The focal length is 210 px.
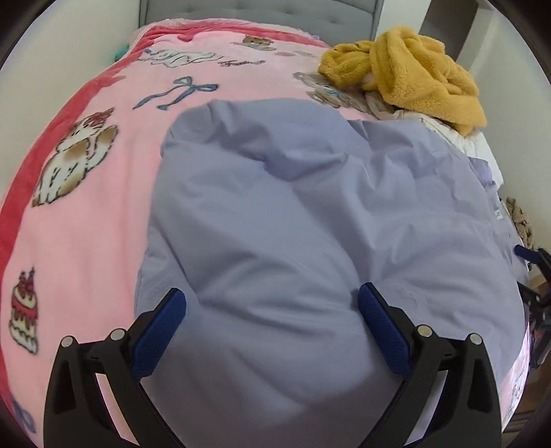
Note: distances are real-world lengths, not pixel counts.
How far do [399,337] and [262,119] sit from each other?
0.511 feet

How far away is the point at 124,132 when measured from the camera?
0.24 meters

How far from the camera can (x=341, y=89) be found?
42.9 centimetres

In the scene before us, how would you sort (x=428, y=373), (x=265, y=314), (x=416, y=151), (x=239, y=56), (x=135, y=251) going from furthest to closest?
(x=239, y=56), (x=135, y=251), (x=416, y=151), (x=265, y=314), (x=428, y=373)

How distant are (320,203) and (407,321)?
8.6 centimetres

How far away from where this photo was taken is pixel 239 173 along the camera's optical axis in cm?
13.3

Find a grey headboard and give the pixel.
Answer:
[261,10]

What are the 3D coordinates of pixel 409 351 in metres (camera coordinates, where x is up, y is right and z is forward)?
(-0.044, 0.051, 0.057)

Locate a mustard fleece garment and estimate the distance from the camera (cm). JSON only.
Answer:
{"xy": [412, 76], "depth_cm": 25.9}

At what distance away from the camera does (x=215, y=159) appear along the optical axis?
0.439ft

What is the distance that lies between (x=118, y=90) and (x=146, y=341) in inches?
22.81

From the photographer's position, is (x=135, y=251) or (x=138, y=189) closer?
(x=135, y=251)

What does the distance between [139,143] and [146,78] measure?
33.1 cm

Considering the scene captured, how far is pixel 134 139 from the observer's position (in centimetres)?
23.7

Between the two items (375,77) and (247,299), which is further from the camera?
(375,77)

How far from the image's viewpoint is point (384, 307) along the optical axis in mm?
84

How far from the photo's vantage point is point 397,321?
73 mm

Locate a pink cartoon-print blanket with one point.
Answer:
(90, 220)

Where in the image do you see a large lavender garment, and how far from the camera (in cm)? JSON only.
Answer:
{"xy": [309, 213], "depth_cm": 13.1}

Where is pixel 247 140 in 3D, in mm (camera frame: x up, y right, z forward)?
(66, -19, 141)

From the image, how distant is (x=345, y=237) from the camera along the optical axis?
0.404 feet
